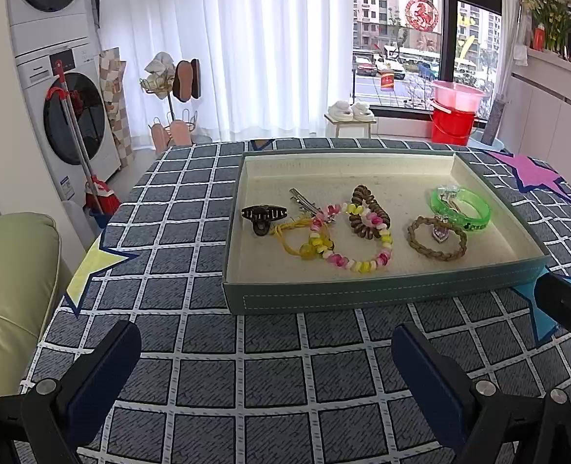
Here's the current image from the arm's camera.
The spot at column 19, row 145 sits 24.1in from the camera.
The depth of the spot at column 412, row 278 is 7.6in.
Comparing how far the spot at column 333, row 24 and the spot at column 487, row 124 are from the camera, the farther is the spot at column 487, row 124.
The estimated depth of the spot at column 221, row 240 from the camera is 11.0in.
The camera is separated from the spot at column 199, row 449 by 5.3in.
The depth of the spot at column 379, row 221 is 10.1in.
The vector from the spot at column 221, row 240 to the spot at column 333, row 24 has a length of 67.6in.
